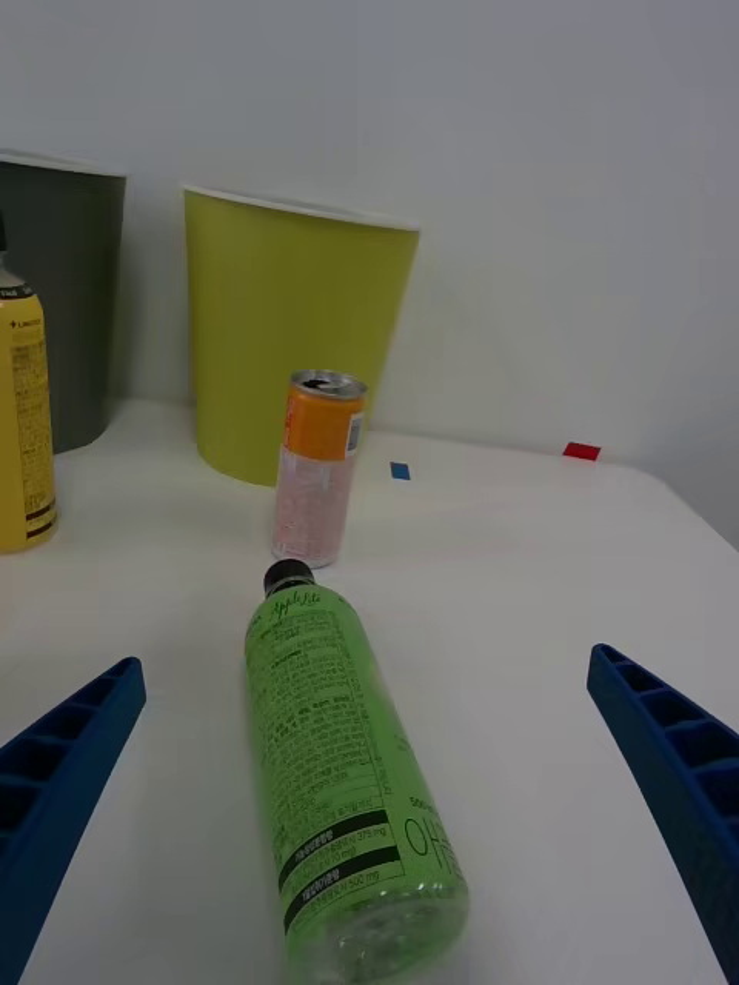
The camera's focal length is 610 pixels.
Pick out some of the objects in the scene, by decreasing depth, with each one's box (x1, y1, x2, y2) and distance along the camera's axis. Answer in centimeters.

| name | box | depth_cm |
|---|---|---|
| yellow-green bin | [185, 186, 419, 485] | 44.9 |
| dark gray bin | [0, 151, 126, 452] | 43.5 |
| orange and pink can | [273, 371, 366, 568] | 38.0 |
| green plastic bottle | [246, 560, 468, 985] | 18.8 |

